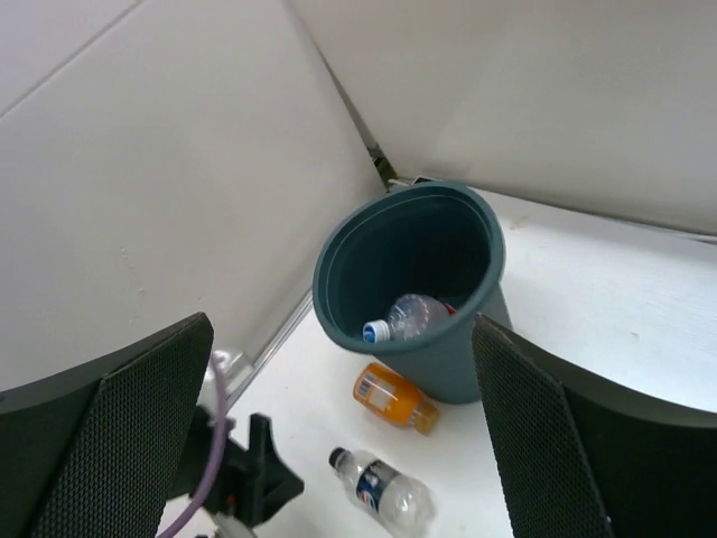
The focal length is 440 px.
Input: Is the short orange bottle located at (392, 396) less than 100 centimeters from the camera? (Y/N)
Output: Y
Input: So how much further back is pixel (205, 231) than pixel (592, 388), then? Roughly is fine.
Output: 67 centimeters
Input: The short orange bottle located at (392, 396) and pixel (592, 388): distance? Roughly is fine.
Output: 54 centimeters
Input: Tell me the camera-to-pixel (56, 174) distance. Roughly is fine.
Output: 57 centimeters
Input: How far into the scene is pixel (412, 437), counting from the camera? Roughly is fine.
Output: 63 centimeters
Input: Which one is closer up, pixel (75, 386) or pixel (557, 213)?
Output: Pixel (75, 386)
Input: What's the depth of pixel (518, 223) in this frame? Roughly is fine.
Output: 76 centimeters
